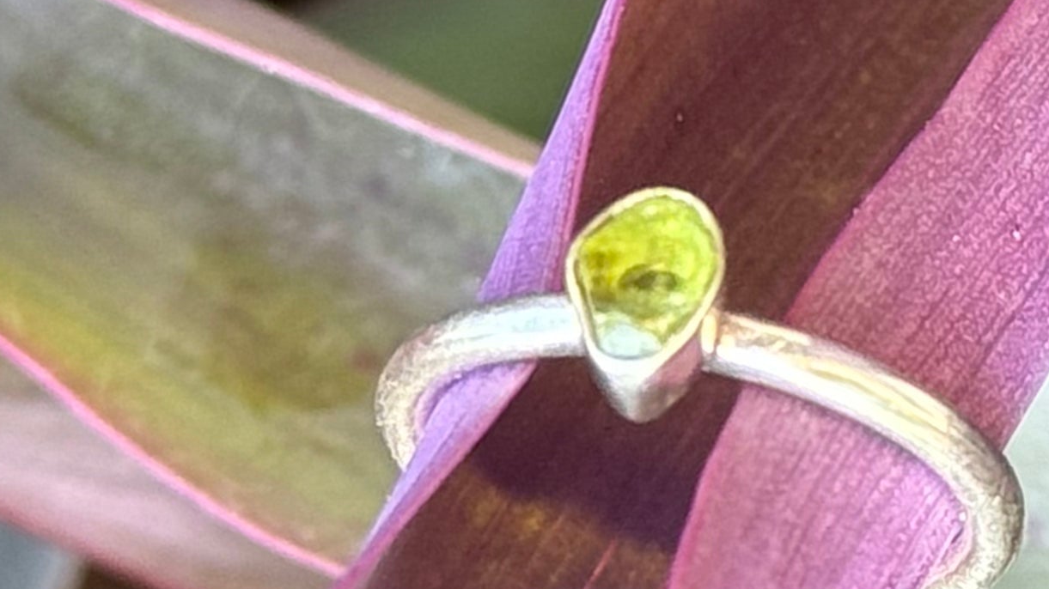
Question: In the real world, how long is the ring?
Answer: 1.9 cm.

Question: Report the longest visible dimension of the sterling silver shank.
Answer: 1.9 cm.

